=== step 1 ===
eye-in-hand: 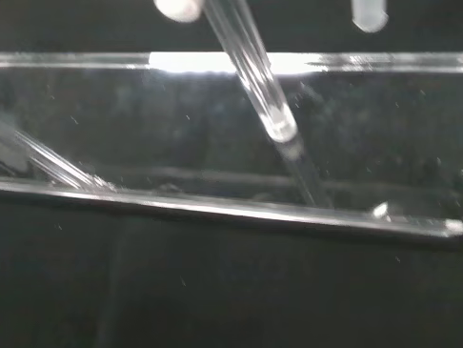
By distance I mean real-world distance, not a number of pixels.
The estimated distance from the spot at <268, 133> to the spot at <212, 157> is 38 millimeters.
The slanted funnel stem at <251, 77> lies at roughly 247 millimeters from the camera.
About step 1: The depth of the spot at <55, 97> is 370 millimeters.
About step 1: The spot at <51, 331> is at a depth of 307 millimeters.
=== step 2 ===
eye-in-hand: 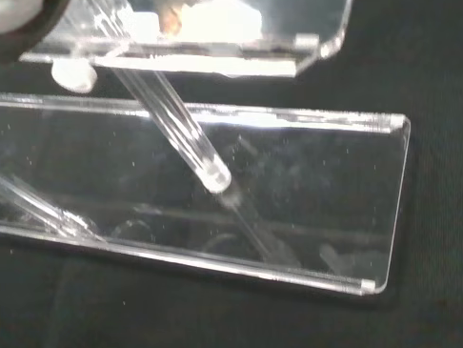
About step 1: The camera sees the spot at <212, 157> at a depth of 316 millimeters.
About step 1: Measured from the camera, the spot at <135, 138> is 338 millimeters away.
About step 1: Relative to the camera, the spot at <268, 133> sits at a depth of 294 millimeters.
